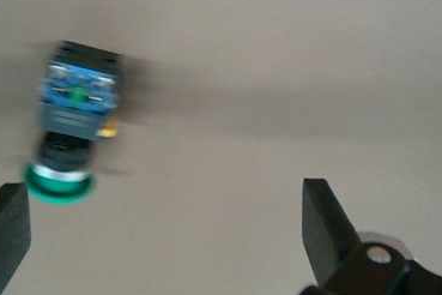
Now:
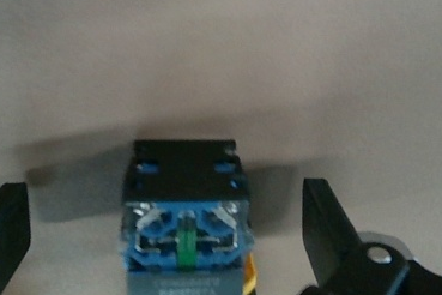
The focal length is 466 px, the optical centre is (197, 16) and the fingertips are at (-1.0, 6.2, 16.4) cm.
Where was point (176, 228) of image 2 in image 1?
[76, 84]
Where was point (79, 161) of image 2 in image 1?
[27, 44]
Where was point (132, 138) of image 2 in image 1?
[62, 38]
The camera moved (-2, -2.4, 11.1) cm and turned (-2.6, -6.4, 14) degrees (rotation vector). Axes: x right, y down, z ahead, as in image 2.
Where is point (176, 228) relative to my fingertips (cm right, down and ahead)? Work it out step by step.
Match in image 1: (76, 84)
Lens distortion: small
With the camera's turn undone = (76, 84) rotated by (2.6, 6.4, -14) degrees = (147, 82)
Disparity in y = 82 - 228 = -146 px
Pixels from centre = 82 - 16 = 66 px
Depth = (focal length × move down - pixels from centre × move ahead) / disparity = (466 × (-2.4) - 66 × 11.1) / (-146) = (-1118.4 - 732.6) / (-146) = -1851 / (-146) = 12.7 cm
Right of the camera = (x - centre x) × depth / focal length = (176 - 197) × 12.7 / 466 = -0.6 cm
Down from the camera = (y - centre y) × depth / focal length = (228 - 16) × 12.7 / 466 = 5.8 cm
Offset = (right, down, depth) - fingertips = (-0.6, 5.8, 12.7) - (-1.0, 6.2, 16.4) = (0.4, -0.4, -3.7) cm
If I closed now, would that point be between the fingertips? maybe
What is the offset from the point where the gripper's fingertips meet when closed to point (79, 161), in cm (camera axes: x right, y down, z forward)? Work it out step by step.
Match in image 1: (27, 44)
Lens distortion: small
With the camera's turn undone = (27, 44) rotated by (2.6, 6.4, -14) degrees = (93, 55)
Disparity in y = 55 - 161 = -106 px
Pixels from centre = 55 - 16 = 39 px
Depth = (focal length × move down - pixels from centre × move ahead) / disparity = (466 × (-2.4) - 39 × 11.1) / (-106) = (-1118.4 - 432.9) / (-106) = -1551.3 / (-106) = 14.6 cm
Right of the camera = (x - centre x) × depth / focal length = (79 - 197) × 14.6 / 466 = -3.7 cm
Down from the camera = (y - centre y) × depth / focal length = (161 - 16) × 14.6 / 466 = 4.5 cm
Offset = (right, down, depth) - fingertips = (-3.7, 4.5, 14.6) - (-1.0, 6.2, 16.4) = (-2.7, -1.7, -1.8) cm
If I closed now, would that point be between the fingertips? no
